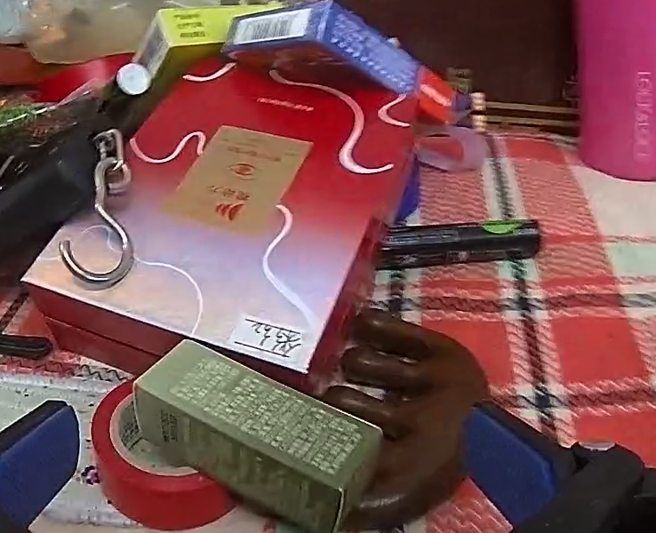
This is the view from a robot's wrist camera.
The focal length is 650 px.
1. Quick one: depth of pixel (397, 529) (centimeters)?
It's roughly 17.3 centimeters from the lens.
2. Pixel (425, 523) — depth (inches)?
I'd say 6.8 inches.
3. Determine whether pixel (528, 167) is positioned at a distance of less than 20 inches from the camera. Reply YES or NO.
YES
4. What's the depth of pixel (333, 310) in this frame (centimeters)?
The depth is 19.8 centimeters.
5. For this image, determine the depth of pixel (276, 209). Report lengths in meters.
That's 0.223 meters.
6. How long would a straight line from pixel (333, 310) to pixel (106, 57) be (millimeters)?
Best guess: 207 millimeters.
